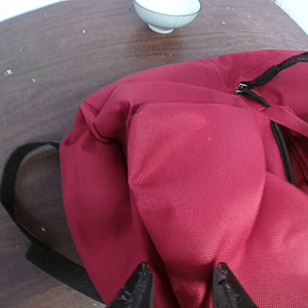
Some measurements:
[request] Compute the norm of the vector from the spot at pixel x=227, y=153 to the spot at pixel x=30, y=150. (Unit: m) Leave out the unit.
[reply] 0.216
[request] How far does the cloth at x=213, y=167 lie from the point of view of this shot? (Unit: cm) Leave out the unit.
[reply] 10.9
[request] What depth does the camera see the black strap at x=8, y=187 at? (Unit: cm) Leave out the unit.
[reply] 20.0
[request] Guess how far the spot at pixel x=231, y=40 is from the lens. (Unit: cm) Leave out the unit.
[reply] 36.1
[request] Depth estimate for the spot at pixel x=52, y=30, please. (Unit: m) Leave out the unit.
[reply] 0.311
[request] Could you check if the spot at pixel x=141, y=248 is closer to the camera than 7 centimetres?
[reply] nope
